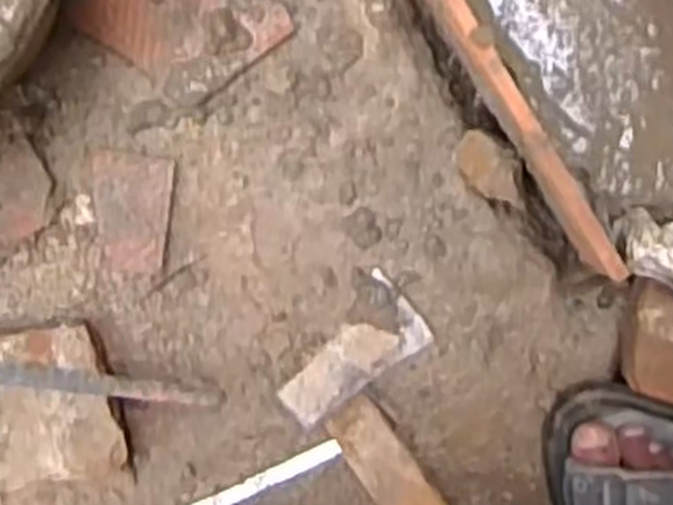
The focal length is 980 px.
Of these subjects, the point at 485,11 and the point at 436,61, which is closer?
the point at 485,11

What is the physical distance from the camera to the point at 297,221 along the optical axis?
625 millimetres

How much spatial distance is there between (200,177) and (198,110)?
41 millimetres

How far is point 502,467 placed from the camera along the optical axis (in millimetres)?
641

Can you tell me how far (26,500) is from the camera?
643 mm

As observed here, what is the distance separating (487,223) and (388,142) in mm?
82

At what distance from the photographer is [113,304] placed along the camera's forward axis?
629 mm

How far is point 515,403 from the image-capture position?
0.635 metres

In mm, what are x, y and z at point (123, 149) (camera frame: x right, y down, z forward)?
(-131, -64, 619)

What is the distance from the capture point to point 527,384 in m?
0.633

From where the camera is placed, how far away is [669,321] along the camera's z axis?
57.9 centimetres

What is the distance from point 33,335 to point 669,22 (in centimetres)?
41.5

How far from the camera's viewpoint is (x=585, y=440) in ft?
2.004

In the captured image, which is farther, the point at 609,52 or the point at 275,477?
the point at 275,477

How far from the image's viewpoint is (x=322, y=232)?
626 millimetres

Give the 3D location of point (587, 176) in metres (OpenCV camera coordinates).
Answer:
(0.147, -0.045, 0.565)

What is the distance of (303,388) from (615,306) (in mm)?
212

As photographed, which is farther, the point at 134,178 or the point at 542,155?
the point at 134,178

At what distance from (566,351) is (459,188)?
0.422ft

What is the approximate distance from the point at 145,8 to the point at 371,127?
6.01 inches

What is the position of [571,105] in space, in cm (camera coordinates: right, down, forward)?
(13.7, -8.6, 56.6)
